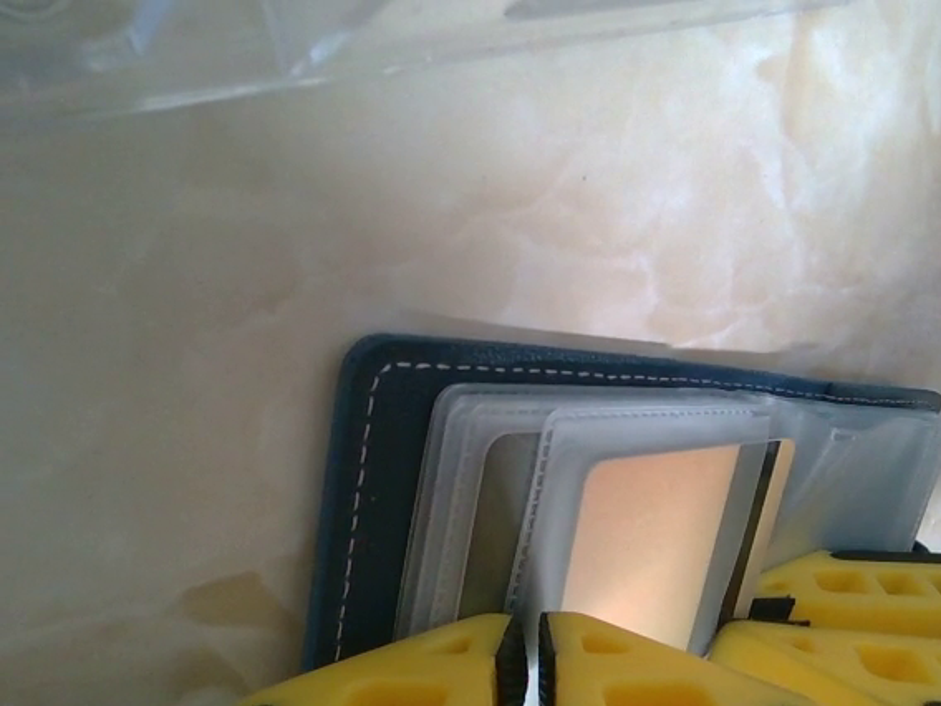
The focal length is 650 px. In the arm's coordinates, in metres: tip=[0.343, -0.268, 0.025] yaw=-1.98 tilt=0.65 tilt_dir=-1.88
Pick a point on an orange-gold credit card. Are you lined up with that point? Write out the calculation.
Orange-gold credit card: at (655, 531)
Where the gripper would land if it went straight down: (521, 638)
Offset right in the picture ~ 0.026 m
Offset up in the picture ~ 0.009 m
Picture right, in the arm's axes = (cos(yaw), sin(yaw)) = (cos(-1.98), sin(-1.98)) = (-0.398, -0.917)
Picture up, in the arm's axes = (-sin(yaw), cos(yaw)) = (0.917, -0.398)
Move = offset right * picture right + offset up * picture up = 0.026 * (-0.398, -0.917) + 0.009 * (0.917, -0.398) = (-0.002, -0.027) m
Target = tip + move = (0.343, -0.268) + (-0.002, -0.027) = (0.341, -0.295) m
Length of the move = sqrt((-0.002)**2 + (-0.027)**2) = 0.027 m
Lined up (within 0.02 m)? 0.027 >= 0.02, so no
